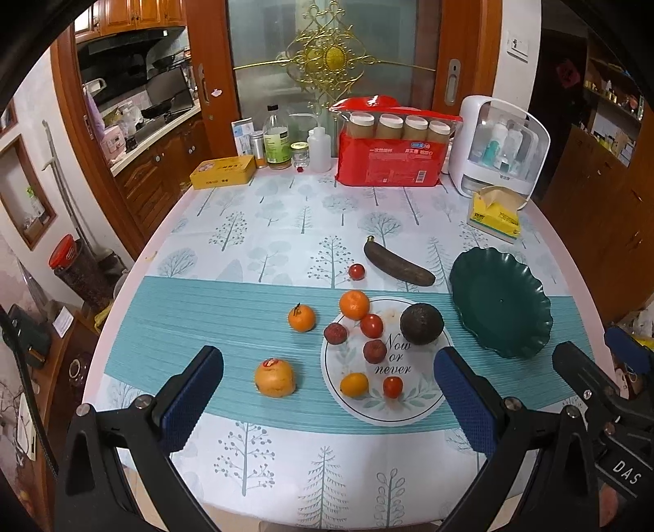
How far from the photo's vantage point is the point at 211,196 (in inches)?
23.64

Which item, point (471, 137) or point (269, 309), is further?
point (471, 137)

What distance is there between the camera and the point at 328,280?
1.379ft

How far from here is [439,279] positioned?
1.368 feet

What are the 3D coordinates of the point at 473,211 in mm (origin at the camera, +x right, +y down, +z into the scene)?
(336, -149, 484)

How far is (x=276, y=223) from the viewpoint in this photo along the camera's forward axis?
0.517m

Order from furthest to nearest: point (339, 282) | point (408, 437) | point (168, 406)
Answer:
point (339, 282) → point (408, 437) → point (168, 406)

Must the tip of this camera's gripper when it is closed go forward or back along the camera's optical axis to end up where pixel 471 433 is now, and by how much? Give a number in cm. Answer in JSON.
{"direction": "back", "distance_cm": 6.3}

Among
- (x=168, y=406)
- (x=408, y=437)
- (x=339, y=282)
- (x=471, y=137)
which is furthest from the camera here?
(x=471, y=137)

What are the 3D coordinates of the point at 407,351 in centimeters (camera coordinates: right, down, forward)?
(11.8, 10.6, 33.8)

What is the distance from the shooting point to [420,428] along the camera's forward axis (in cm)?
26.7

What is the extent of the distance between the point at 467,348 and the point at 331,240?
1.027ft

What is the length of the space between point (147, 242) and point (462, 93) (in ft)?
5.427

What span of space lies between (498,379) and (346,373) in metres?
0.238

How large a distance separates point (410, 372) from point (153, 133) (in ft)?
6.043

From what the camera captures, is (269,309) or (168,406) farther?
(269,309)

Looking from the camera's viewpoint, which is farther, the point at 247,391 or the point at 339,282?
the point at 339,282

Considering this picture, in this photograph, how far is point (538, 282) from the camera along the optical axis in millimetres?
370

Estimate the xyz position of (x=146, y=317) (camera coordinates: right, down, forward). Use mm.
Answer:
(-326, 73, 371)

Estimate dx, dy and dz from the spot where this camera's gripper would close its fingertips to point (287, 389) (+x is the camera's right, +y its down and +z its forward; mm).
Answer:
(-45, 98, 145)

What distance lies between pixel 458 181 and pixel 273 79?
0.599 metres

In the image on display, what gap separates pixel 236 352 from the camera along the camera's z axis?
1.112 ft

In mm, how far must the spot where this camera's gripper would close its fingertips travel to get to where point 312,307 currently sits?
258

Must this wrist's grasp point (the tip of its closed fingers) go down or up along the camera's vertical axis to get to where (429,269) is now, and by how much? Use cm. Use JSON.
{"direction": "up", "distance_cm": 4.9}

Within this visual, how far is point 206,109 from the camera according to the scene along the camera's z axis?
0.597 m

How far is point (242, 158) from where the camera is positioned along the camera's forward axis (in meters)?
0.641

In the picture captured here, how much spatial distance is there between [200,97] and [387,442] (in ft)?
3.131
